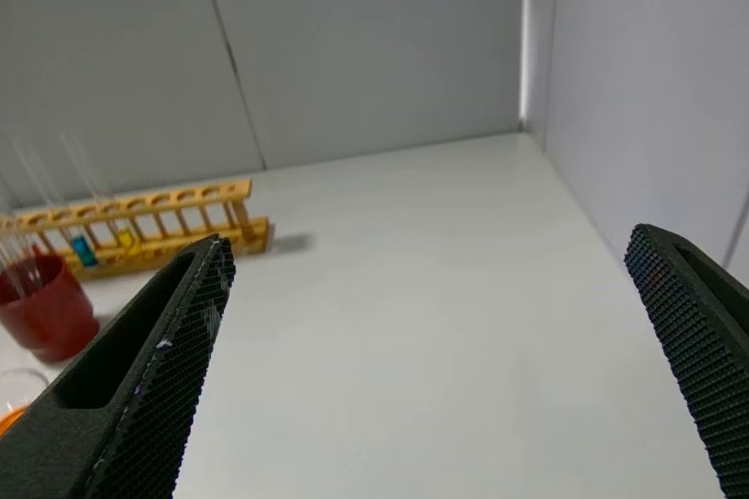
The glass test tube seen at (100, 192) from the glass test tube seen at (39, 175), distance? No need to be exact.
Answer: Approximately 3 in.
